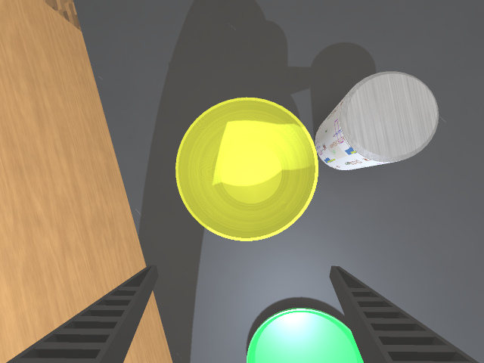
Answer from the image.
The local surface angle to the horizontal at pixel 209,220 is 81 deg.
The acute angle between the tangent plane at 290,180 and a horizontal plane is 61 deg.
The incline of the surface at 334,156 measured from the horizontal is 90 deg.
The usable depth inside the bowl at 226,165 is 75 millimeters.
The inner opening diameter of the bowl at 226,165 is 139 millimeters.
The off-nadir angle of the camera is 7 deg.
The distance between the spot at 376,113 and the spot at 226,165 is 181 millimeters.
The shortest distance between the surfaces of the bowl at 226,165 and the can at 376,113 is 18 millimeters.
